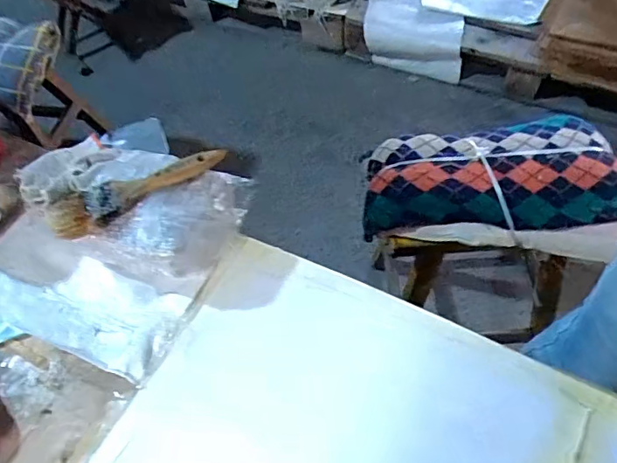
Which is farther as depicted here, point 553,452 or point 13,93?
point 13,93

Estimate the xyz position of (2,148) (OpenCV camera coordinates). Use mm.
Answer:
(-377, -103, 631)

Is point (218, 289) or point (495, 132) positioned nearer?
point (218, 289)

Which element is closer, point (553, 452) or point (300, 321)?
point (553, 452)

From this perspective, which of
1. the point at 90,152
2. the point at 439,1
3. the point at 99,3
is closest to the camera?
the point at 90,152

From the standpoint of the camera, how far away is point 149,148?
0.645m

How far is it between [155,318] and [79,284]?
0.314 feet

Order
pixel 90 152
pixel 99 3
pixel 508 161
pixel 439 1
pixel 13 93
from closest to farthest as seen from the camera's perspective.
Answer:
1. pixel 90 152
2. pixel 508 161
3. pixel 13 93
4. pixel 439 1
5. pixel 99 3

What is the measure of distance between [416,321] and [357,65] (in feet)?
3.859

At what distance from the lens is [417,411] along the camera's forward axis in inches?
17.66

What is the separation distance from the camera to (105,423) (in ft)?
1.514

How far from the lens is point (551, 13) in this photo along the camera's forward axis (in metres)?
1.276

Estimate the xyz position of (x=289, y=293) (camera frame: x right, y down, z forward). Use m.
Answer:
(-0.019, 0.062, 0.517)

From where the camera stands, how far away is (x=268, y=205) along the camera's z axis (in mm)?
1286

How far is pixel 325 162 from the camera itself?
1.388 metres

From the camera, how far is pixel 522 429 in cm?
43.4

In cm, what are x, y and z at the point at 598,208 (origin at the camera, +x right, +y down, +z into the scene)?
(42.6, -3.4, 75.3)

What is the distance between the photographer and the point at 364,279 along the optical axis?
1.204m

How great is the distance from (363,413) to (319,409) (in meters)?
0.040

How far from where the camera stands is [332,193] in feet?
4.270

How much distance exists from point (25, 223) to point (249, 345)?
0.297 meters

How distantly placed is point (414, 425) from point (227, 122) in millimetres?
1357

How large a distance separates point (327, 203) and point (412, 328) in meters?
0.822
